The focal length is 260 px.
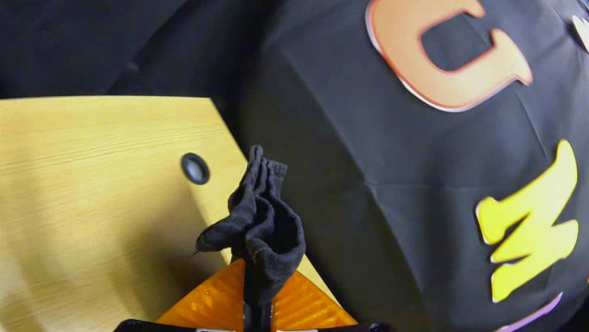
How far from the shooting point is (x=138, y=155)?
27.4 centimetres

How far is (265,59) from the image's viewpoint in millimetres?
438

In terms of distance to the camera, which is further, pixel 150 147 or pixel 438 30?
pixel 438 30

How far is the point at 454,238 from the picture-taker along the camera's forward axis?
39.6cm

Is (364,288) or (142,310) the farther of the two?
(364,288)

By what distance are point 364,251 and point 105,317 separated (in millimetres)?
428

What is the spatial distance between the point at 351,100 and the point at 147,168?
33.1cm

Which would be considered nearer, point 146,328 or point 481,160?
point 146,328

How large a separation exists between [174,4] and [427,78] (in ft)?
1.718

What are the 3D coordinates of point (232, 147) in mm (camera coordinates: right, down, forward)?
(-116, -41, 476)

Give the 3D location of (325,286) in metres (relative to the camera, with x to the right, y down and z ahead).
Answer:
(0.073, 0.291, 0.495)

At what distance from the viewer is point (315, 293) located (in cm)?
10.2

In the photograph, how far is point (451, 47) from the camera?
0.350 m

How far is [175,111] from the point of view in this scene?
0.380m

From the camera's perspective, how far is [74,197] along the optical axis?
0.176m

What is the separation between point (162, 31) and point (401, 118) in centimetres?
53.7

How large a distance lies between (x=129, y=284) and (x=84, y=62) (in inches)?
22.47

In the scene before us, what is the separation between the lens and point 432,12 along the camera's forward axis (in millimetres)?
344

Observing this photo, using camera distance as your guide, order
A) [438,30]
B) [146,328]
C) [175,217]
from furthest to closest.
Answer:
[438,30]
[175,217]
[146,328]

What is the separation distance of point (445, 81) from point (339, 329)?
44.4 cm

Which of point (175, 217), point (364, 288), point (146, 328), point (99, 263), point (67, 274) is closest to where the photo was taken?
point (146, 328)

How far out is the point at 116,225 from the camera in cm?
20.4

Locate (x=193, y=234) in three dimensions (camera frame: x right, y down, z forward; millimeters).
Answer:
(-121, 97, 286)
